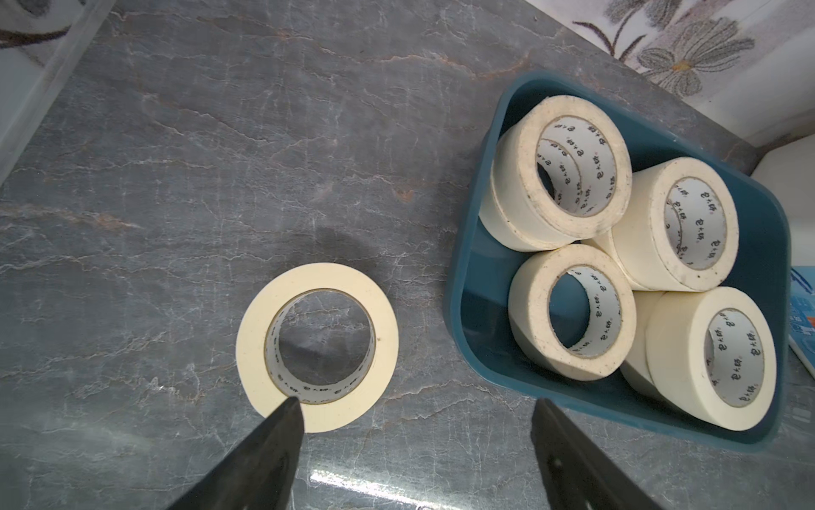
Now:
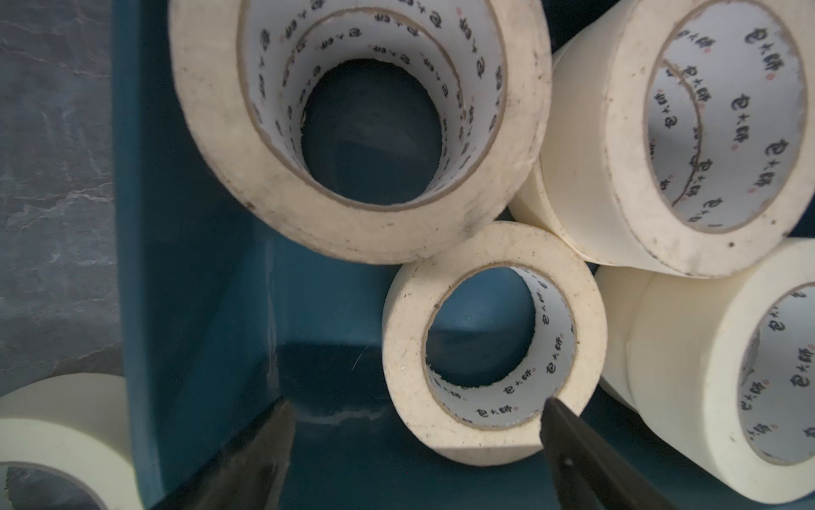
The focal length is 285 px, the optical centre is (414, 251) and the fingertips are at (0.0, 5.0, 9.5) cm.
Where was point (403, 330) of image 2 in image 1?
[541, 284]
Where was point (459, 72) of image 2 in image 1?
[583, 174]
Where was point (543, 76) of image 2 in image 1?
[629, 184]
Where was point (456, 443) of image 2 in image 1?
[557, 357]
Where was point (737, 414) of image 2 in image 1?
[704, 362]
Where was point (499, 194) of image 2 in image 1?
[609, 222]
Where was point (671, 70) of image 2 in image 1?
[668, 201]
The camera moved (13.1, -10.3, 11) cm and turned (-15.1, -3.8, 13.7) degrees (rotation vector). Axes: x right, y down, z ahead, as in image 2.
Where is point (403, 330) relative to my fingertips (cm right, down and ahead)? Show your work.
In image 1: (541, 284)
Lens distortion: small
Without the rotation = (541, 284) rotated by (15.1, 3.8, -13.7) degrees = (562, 174)
Shift in x = 562 - 403 = 159 px
Pixels from centre = 562 - 414 = 148 px
Depth = (focal length * move right - pixels from centre * move ahead) / shift = (285 * 13.1 - 148 * 11) / 159 = (3733.5 - 1628) / 159 = 2105.5 / 159 = 13.2 cm
Right of the camera ~ -0.5 cm
Down from the camera ~ 3.4 cm
Offset = (right, down, depth) - fingertips = (-0.5, 3.4, 13.2) - (0.0, 5.0, 9.5) = (-0.5, -1.6, 3.7) cm
Between the fingers? no
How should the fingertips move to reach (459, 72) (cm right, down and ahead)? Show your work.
In image 1: (583, 174)
Lens distortion: small
Without the rotation = (583, 174) rotated by (15.1, 3.8, -13.7) degrees = (598, 29)
Shift in x = 598 - 459 = 139 px
Pixels from centre = 598 - 414 = 184 px
Depth = (focal length * move right - pixels from centre * move ahead) / shift = (285 * 13.1 - 184 * 11) / 139 = (3733.5 - 2024) / 139 = 1709.5 / 139 = 12.3 cm
Right of the camera ~ 2.0 cm
Down from the camera ~ -7.3 cm
Offset = (right, down, depth) - fingertips = (2.0, -7.3, 12.3) - (0.0, 5.0, 9.5) = (2.0, -12.3, 2.8) cm
Between the fingers? no
